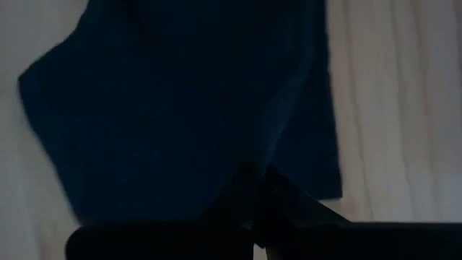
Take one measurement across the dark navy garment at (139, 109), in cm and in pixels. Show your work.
Actual span ~ 22.0 cm
Edges: (27, 113), (330, 103)
Span in the image = sqrt((330 - 27)**2 + (113 - 103)**2) = 303 px
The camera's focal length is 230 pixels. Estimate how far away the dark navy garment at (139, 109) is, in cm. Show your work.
Distance from the camera = focal length * actual span / span in the image = 230 * 22.0 / 303 = 16.7 cm
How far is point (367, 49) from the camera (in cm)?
18.5
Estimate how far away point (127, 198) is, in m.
0.17
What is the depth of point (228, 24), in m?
0.17
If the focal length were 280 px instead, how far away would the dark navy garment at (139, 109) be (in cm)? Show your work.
Distance from the camera = focal length * actual span / span in the image = 280 * 22.0 / 303 = 20.3 cm
